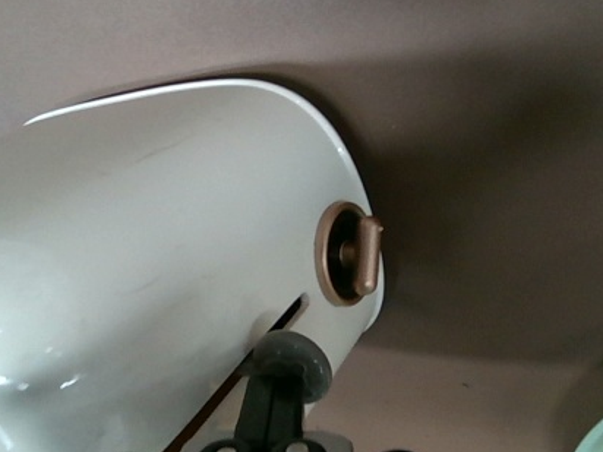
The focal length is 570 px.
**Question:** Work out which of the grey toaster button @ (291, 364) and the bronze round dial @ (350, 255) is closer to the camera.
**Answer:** grey toaster button

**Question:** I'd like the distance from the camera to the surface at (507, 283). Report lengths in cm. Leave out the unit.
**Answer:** 23.5

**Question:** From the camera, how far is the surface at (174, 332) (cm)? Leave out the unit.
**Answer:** 14.9

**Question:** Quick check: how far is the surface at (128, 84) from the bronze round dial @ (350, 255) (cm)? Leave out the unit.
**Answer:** 15.7

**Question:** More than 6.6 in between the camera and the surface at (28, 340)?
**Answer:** no

